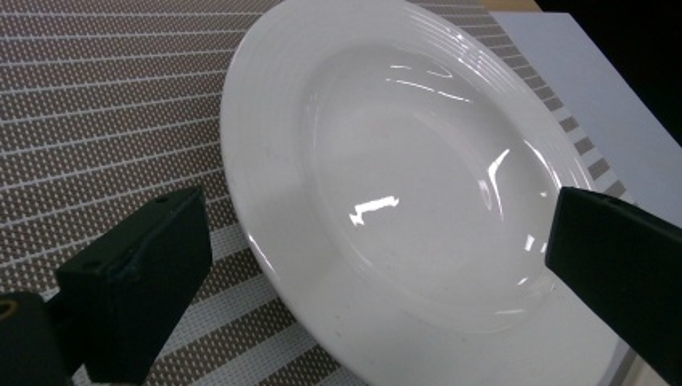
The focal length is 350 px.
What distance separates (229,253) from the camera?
0.135 m

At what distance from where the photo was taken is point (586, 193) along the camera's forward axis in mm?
84

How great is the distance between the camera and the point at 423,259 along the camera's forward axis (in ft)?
0.556

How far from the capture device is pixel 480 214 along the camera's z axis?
202 millimetres

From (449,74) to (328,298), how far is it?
16.6 centimetres

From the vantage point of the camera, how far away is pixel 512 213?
0.203 m

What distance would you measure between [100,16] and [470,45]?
0.663 ft

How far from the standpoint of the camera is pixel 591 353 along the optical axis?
0.481 ft

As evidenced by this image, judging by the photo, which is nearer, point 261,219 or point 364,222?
point 261,219

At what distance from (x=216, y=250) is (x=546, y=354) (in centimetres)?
13.8

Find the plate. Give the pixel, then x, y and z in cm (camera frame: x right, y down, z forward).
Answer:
(417, 161), at (4.3, -1.8, 19.8)

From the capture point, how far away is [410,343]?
120 mm

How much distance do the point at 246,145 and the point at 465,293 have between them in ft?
0.387

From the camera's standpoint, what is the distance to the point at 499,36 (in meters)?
0.334

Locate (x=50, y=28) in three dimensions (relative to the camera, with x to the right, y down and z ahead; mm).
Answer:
(-121, -69, 144)

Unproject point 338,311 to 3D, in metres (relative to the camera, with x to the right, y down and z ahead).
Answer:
(-0.001, 0.037, 0.110)

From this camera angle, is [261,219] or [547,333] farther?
[547,333]

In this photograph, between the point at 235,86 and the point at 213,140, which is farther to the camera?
the point at 213,140
